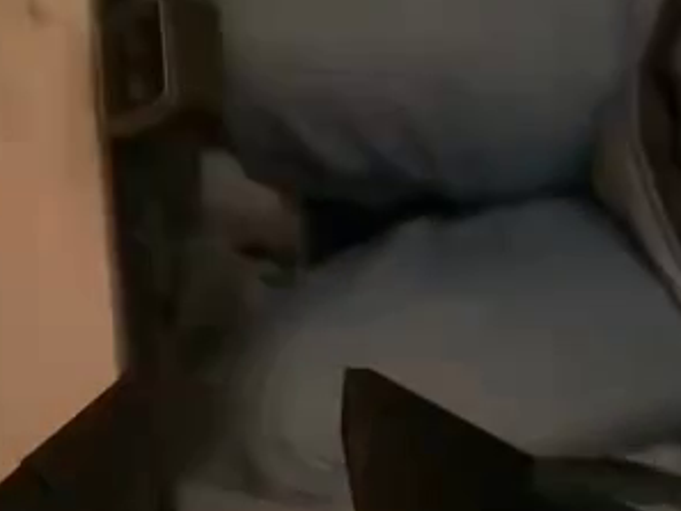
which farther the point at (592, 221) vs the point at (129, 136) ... The point at (592, 221).
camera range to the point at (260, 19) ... 52.4 cm.
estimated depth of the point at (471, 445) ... 8.1 cm.
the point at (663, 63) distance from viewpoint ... 58.9 cm.
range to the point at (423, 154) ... 59.3 cm.
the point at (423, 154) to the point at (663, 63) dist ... 17.8 cm.
